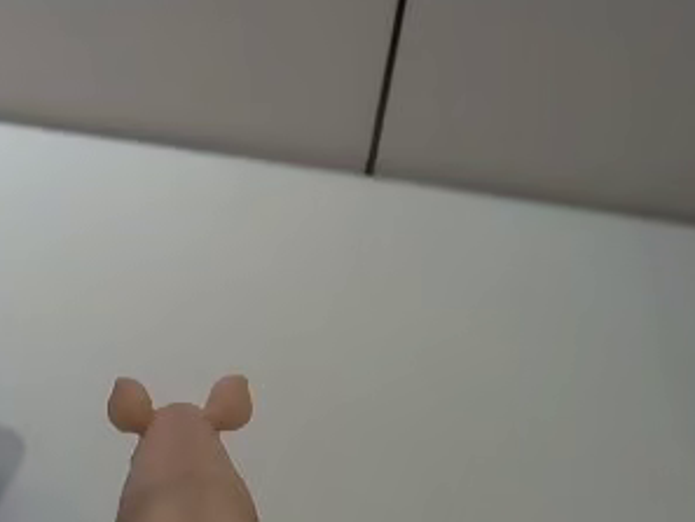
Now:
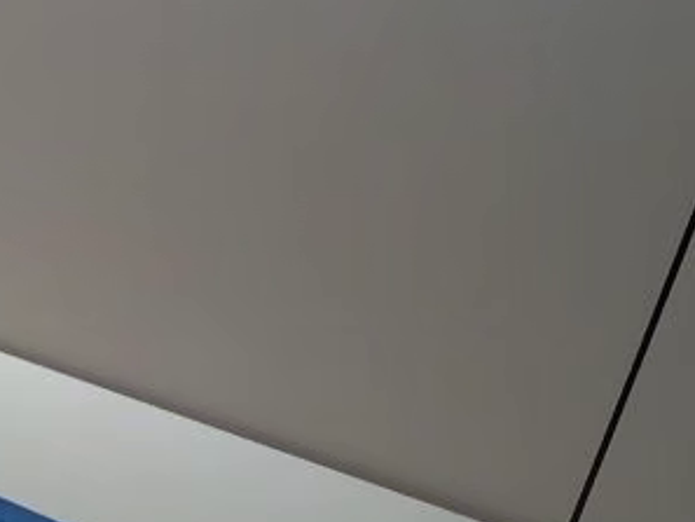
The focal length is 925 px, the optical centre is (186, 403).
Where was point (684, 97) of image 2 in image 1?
out of view
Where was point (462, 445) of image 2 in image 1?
[242, 78]
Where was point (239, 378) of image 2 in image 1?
out of view
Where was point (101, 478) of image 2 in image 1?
out of view
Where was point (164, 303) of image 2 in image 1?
out of view
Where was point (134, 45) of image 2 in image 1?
out of view
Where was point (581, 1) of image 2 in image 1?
out of view
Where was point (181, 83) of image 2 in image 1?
out of view
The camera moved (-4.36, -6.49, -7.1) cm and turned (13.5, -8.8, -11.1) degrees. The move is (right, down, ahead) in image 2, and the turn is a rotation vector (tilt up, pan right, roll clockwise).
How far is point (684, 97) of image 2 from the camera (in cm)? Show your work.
Match in image 1: out of view, so can't triangulate
Depth ≈ 44.6 cm
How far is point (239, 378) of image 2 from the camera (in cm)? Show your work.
Match in image 1: out of view, so can't triangulate
Depth ≈ 61.6 cm
